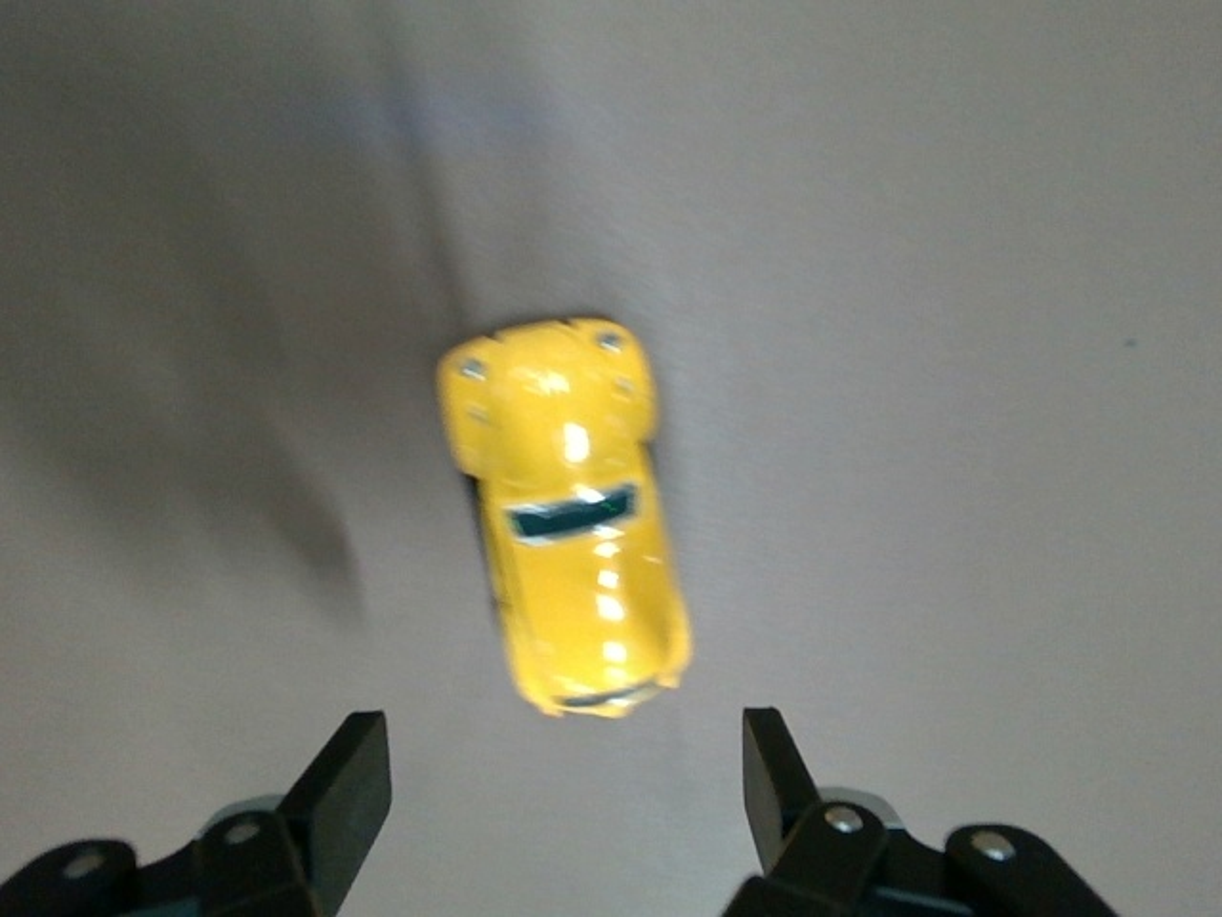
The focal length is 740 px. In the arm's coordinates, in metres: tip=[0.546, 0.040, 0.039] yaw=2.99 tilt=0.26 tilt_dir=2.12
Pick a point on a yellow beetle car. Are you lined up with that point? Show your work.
Yellow beetle car: pixel (548, 405)
Going straight down, the gripper lands at: (561, 701)
Error right in the image ≈ 0.001 m
Error up in the image ≈ 0.069 m
Image right, in the arm's axes = (cos(yaw), sin(yaw)) = (cos(2.99), sin(2.99)) = (-0.989, 0.151)
Image up, in the arm's axes = (-sin(yaw), cos(yaw)) = (-0.151, -0.989)
Move = error right × image right + error up × image up = 0.001 × (-0.989, 0.151) + 0.069 × (-0.151, -0.989) = (-0.011, -0.068) m
New position = tip + move = (0.546, 0.040) + (-0.011, -0.068) = (0.535, -0.028) m
Length of the move = √((-0.011)² + (-0.068)²) = 0.069 m
Lined up (within 0.02 m)? 0.069 ≥ 0.02, so no
